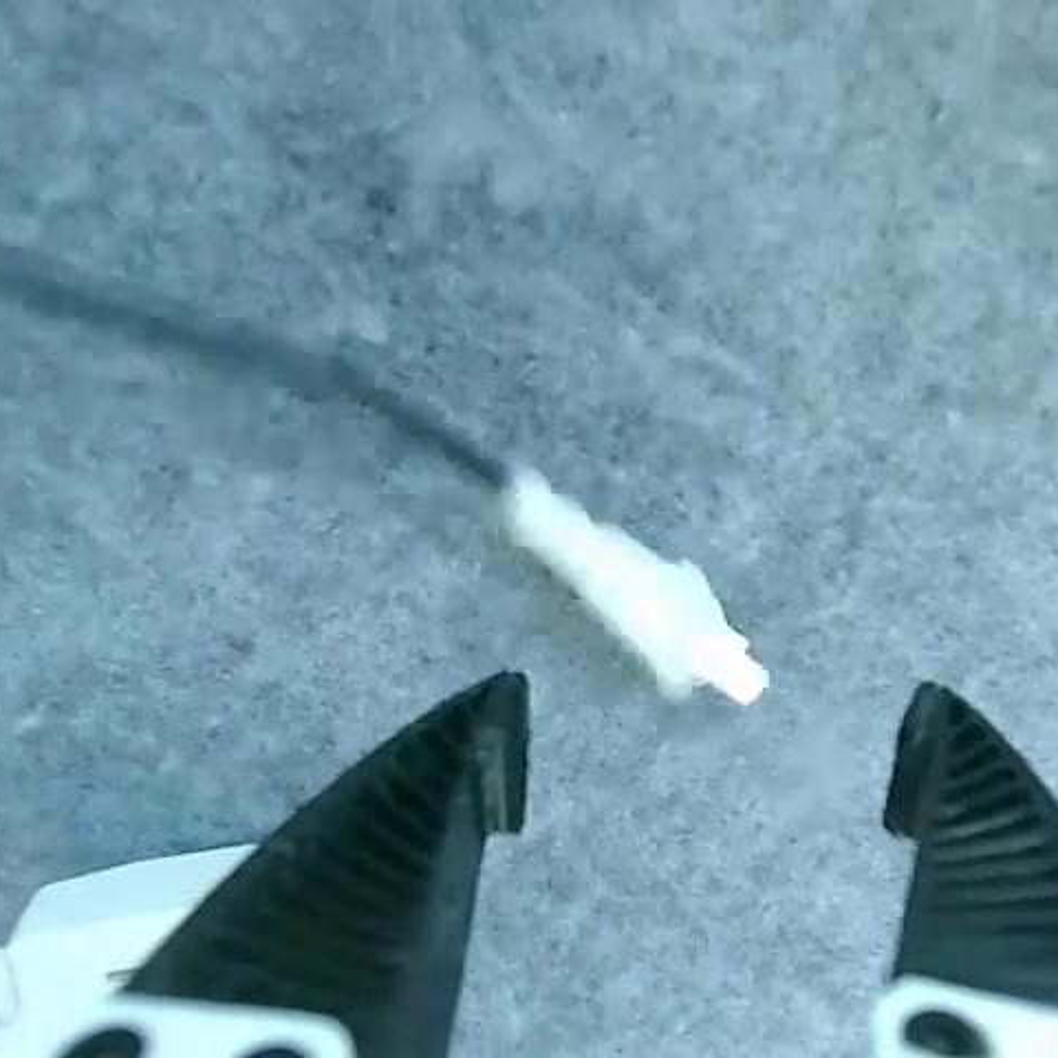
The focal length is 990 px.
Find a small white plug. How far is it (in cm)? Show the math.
Location: (657, 605)
Edges: (522, 470), (751, 702)
Apparent span = √((751 - 522)² + (702 - 470)²) = 326 px
Actual span ≈ 5.6 cm
Depth = focal length · actual span / apparent span = 990 · 5.6 / 326 = 17.0 cm
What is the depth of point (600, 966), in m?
0.182
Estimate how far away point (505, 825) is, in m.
0.117
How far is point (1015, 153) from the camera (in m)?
0.152
